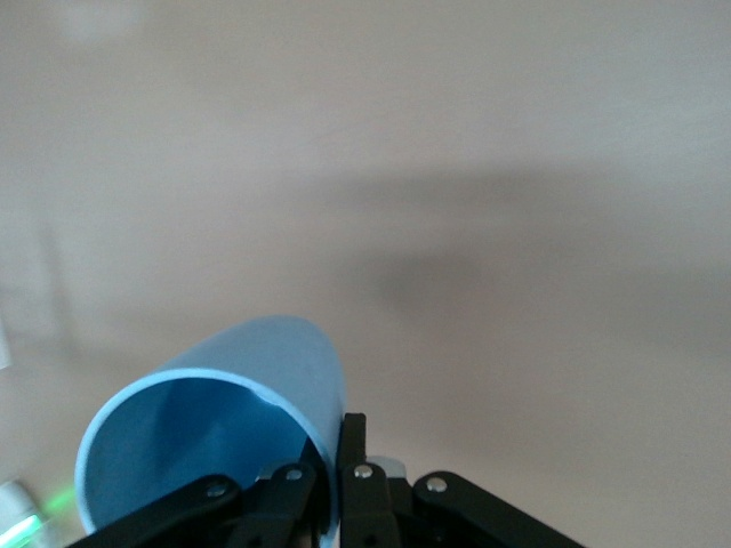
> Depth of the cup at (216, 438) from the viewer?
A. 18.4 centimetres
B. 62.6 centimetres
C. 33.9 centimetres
A.
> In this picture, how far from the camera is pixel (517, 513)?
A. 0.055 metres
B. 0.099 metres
B.
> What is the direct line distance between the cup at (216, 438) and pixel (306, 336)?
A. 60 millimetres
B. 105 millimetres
A.
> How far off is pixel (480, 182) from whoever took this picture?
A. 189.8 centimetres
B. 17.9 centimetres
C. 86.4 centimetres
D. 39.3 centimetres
D.
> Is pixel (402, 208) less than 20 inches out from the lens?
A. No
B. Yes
B.
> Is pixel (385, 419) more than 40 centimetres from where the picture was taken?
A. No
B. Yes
B.
